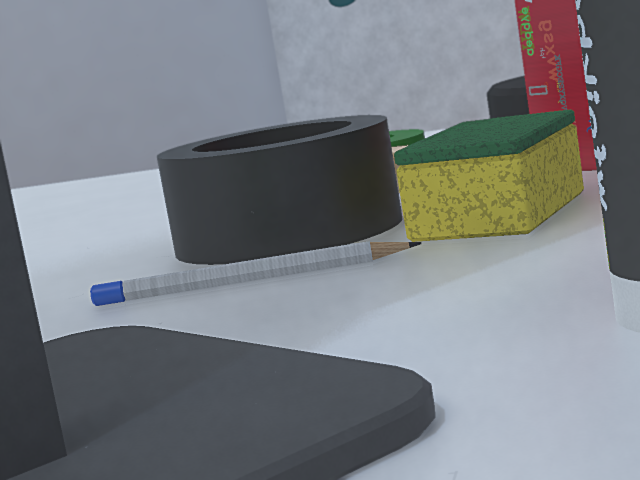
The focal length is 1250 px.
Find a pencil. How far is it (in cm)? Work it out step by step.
Location: (244, 271)
Edge pixels: (91, 296), (421, 243)
Size in pixels = √((421 − 91)² + (296 − 243)²) = 334 px
Real size ≈ 13.4 cm
Distance from the camera = focal length × real size ÷ size in pixels = 1250 × 13.4 ÷ 334 = 50.1 cm
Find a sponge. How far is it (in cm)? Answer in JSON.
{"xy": [489, 176], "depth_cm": 50.7}
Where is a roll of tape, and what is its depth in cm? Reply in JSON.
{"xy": [280, 189], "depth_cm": 53.8}
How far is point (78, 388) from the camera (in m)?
0.35
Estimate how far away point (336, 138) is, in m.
0.54
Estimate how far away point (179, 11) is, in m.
4.19
